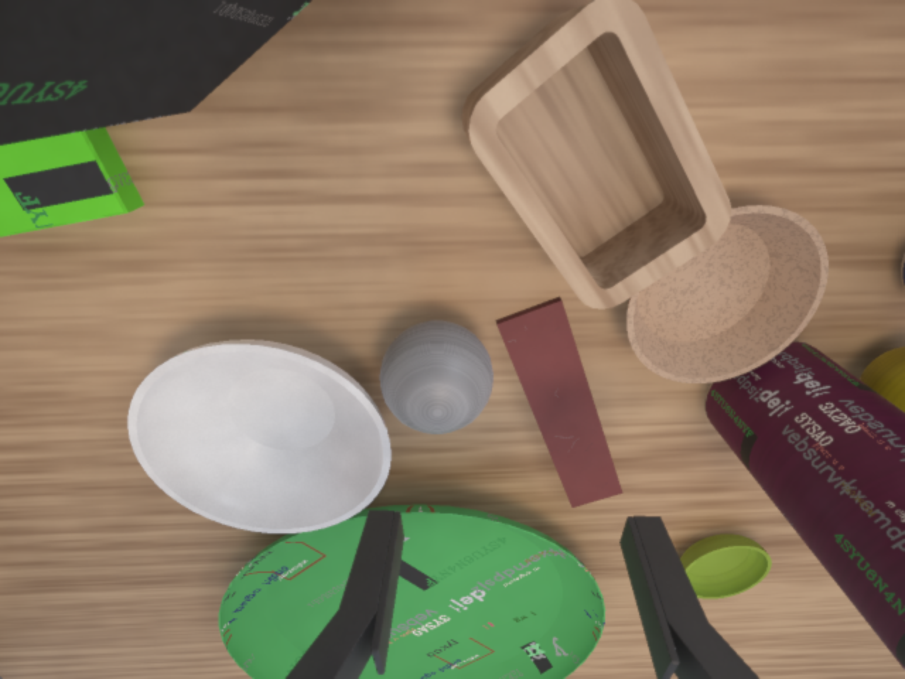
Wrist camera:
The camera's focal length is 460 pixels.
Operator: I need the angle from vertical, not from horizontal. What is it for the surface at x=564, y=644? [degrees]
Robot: Approximately 54 degrees.
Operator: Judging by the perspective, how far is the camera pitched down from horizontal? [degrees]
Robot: Approximately 59 degrees.
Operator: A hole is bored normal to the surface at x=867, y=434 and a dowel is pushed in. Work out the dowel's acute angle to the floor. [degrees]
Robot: Approximately 0 degrees.
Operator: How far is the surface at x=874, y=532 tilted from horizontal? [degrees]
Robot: Approximately 90 degrees.
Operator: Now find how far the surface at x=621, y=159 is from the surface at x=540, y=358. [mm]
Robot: Approximately 81 millimeters.
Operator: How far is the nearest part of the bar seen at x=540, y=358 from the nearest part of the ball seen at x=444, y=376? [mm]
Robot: Approximately 11 millimeters.
